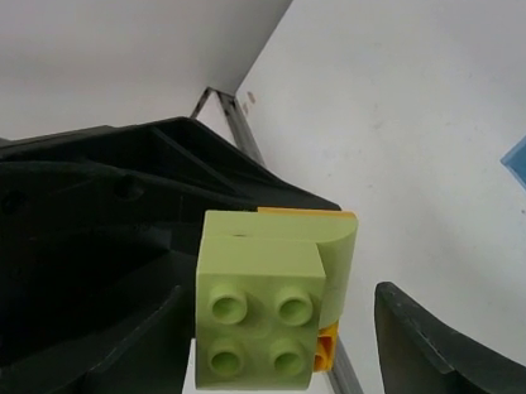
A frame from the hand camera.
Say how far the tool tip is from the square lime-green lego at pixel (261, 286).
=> Estimated at 2.6 centimetres.
